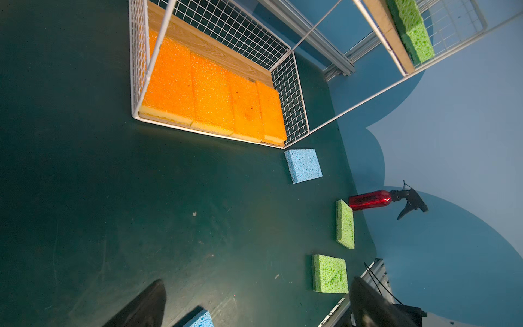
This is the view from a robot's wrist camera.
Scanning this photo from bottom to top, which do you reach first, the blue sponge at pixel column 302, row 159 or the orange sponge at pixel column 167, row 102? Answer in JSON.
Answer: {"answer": "the blue sponge"}
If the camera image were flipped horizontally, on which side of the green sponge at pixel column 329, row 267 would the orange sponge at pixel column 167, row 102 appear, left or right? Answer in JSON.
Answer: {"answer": "right"}
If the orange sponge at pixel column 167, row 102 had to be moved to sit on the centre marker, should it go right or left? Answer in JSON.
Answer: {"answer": "right"}
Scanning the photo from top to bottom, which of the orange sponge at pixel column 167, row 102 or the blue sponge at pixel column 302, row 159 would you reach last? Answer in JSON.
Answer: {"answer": "the blue sponge"}
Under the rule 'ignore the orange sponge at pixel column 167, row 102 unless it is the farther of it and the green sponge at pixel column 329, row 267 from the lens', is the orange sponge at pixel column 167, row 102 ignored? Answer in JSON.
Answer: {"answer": "yes"}
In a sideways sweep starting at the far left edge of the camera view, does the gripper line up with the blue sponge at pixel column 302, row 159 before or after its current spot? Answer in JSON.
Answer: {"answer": "after"}
